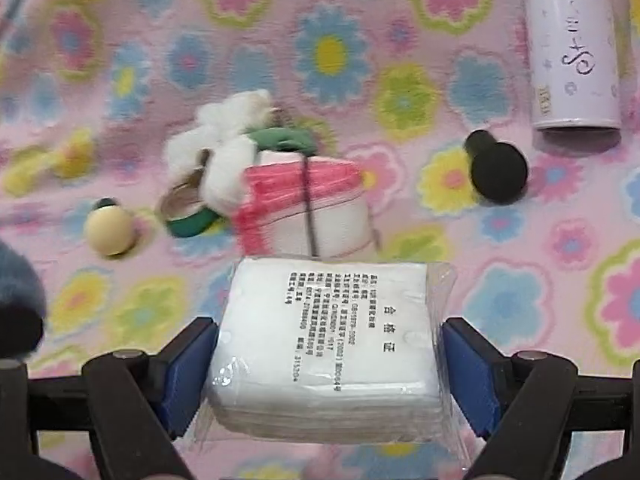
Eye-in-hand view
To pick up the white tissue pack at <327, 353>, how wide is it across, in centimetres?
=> approx. 5.1 cm
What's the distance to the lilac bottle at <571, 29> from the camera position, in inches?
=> approx. 12.9 in
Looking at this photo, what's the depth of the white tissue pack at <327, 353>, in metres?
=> approx. 0.122 m
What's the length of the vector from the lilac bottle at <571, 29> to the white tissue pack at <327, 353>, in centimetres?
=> approx. 29.2 cm
